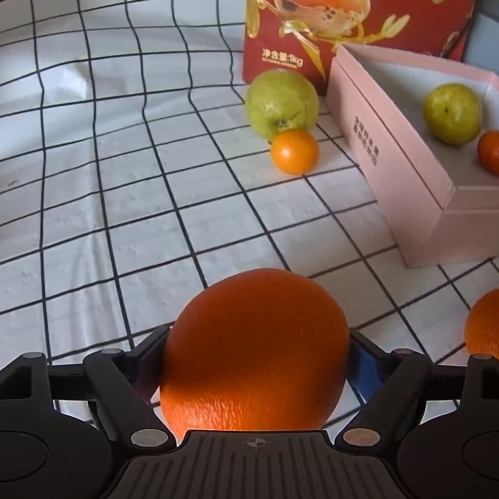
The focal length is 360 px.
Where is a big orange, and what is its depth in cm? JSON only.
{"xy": [255, 355], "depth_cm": 9.8}
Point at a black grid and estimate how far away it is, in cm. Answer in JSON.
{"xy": [161, 197], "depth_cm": 23.6}
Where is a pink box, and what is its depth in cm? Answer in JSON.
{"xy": [447, 210], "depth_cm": 16.9}
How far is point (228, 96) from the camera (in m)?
0.325
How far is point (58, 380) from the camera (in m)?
0.078
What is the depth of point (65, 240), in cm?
20.9
